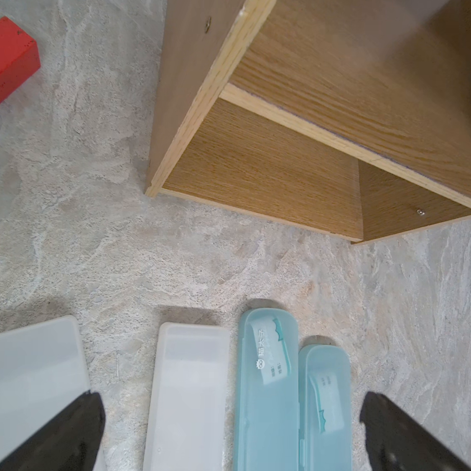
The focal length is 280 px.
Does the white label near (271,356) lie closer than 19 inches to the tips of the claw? Yes
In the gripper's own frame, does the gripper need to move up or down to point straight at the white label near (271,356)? Down
